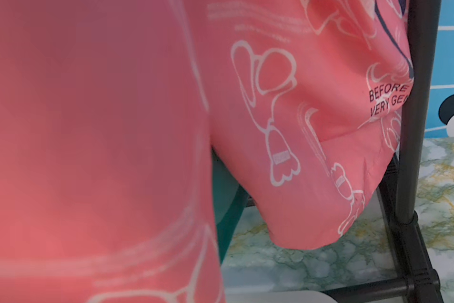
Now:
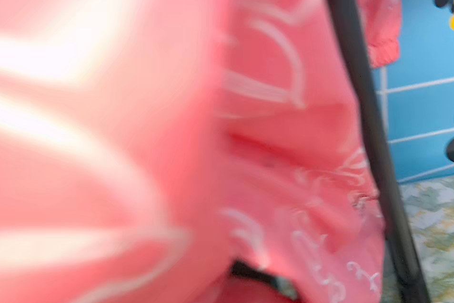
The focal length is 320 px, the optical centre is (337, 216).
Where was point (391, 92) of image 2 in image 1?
hidden
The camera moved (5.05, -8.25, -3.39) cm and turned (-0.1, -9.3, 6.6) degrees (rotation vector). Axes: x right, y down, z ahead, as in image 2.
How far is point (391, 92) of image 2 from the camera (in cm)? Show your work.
In image 1: hidden, so can't triangulate
Depth by eye ≈ 43.7 cm
